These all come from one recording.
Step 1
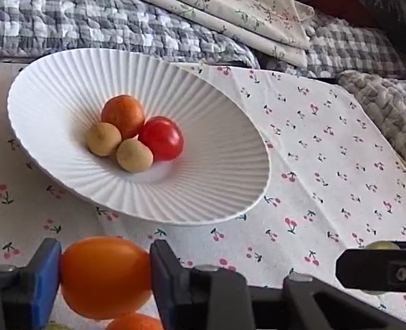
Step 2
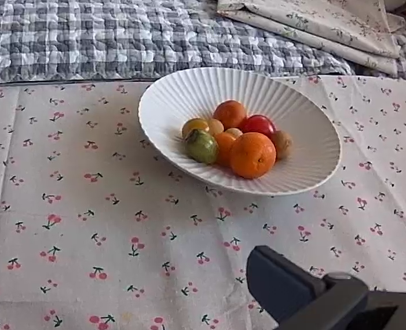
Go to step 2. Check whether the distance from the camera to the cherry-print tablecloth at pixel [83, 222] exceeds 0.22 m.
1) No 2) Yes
2
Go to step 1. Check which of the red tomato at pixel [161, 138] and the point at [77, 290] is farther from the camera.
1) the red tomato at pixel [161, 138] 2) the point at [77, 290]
1
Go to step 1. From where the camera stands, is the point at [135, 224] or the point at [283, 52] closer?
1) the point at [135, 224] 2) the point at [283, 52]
1
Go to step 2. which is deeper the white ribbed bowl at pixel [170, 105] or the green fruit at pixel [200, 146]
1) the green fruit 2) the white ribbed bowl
2
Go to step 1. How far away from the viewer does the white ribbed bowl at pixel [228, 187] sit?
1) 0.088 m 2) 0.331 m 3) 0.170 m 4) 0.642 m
2
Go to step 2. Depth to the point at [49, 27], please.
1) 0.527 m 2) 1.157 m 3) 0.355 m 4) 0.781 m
1
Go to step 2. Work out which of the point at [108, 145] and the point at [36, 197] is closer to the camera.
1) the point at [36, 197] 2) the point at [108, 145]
1
